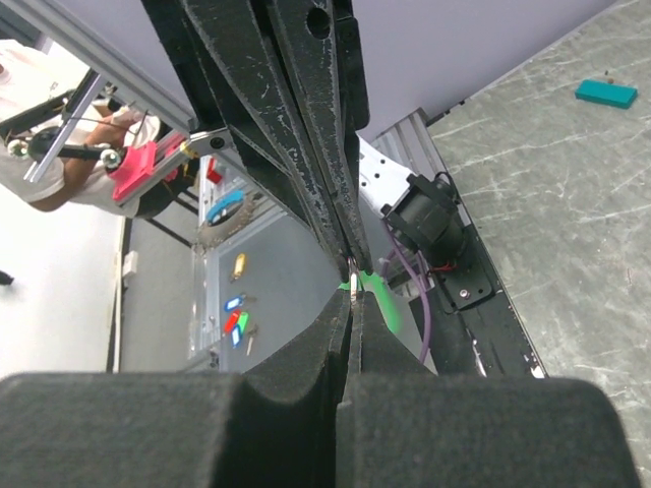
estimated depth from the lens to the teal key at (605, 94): 56.2 cm.
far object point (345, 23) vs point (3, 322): Point (3, 322).
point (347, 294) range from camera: 13.6 cm.
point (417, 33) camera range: 67.7 cm.
